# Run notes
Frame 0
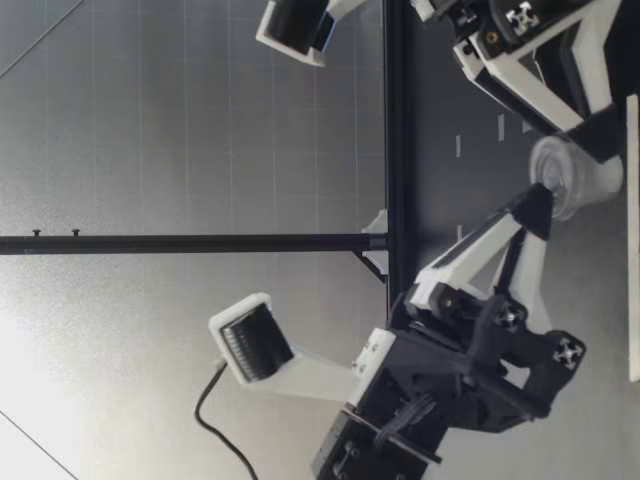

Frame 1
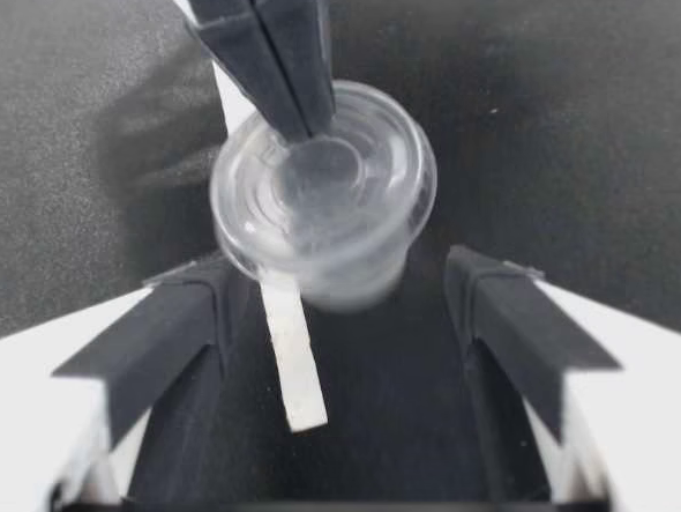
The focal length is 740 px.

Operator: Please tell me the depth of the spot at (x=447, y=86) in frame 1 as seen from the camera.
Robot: Approximately 19.2 cm
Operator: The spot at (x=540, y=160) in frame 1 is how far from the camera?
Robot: Approximately 17.7 cm
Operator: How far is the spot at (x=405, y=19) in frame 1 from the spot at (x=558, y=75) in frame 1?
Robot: Approximately 4.6 cm
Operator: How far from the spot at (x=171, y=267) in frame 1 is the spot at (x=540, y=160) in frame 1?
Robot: Approximately 9.6 cm
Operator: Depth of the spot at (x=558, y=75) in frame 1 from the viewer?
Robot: Approximately 18.6 cm
